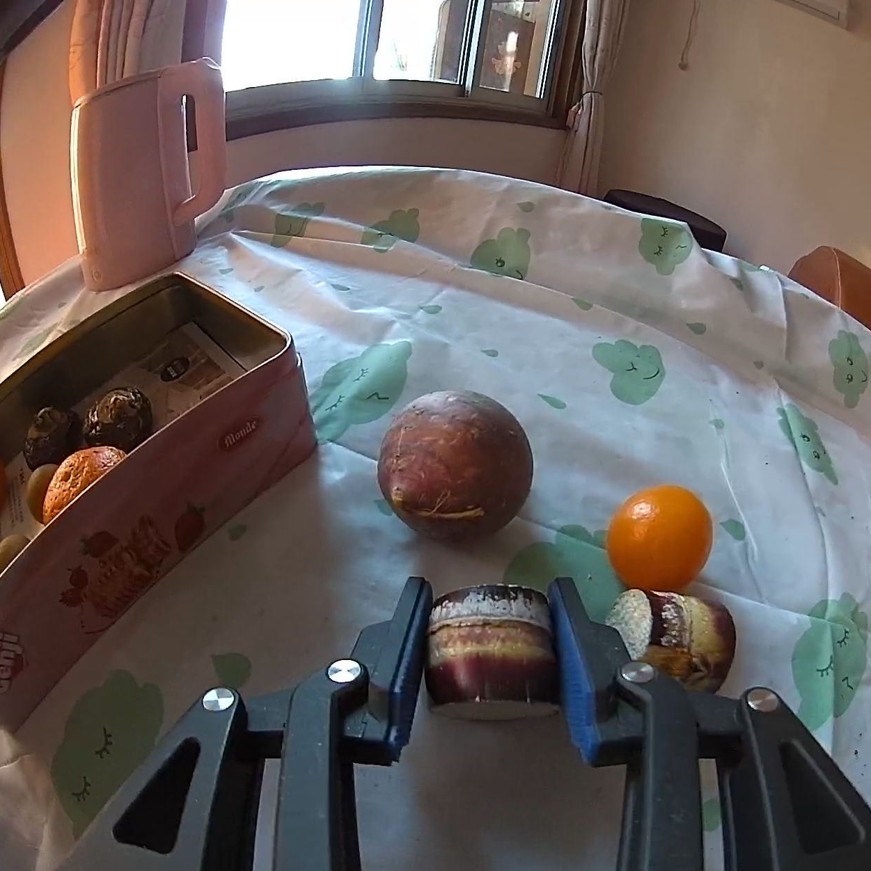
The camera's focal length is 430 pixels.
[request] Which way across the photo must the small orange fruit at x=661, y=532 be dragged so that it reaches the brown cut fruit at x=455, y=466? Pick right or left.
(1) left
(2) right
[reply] (1)
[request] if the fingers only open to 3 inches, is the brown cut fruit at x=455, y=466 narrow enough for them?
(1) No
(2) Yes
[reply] (2)
